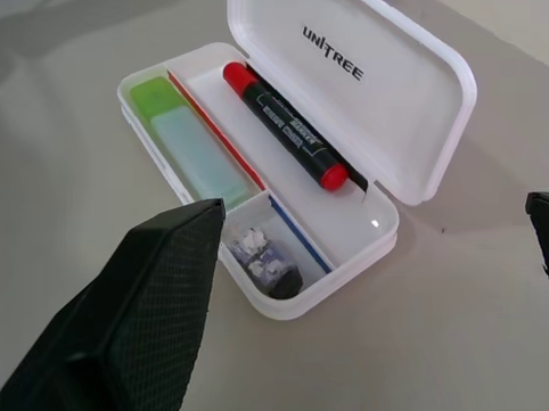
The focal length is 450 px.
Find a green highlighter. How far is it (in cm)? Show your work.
Location: (210, 171)
Edge pixels: (171, 157), (206, 131)
Size in pixels = √((206 - 171)² + (157 - 131)²) = 44 px
Physical size ≈ 2.6 cm
Depth = focal length · physical size / size in pixels = 450 · 2.6 / 44 = 26.6 cm
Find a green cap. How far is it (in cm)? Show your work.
Location: (155, 97)
Edge pixels: (136, 105), (175, 89)
Size in pixels = √((175 - 136)² + (105 - 89)²) = 42 px
Physical size ≈ 2.6 cm
Depth = focal length · physical size / size in pixels = 450 · 2.6 / 42 = 27.9 cm
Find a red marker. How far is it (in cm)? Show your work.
Location: (296, 136)
Edge pixels: (273, 135), (295, 115)
Size in pixels = √((295 - 273)² + (135 - 115)²) = 30 px
Physical size ≈ 1.8 cm
Depth = focal length · physical size / size in pixels = 450 · 1.8 / 30 = 27.0 cm
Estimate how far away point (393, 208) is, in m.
0.241
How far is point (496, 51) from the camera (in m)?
0.365
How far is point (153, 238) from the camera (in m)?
0.074
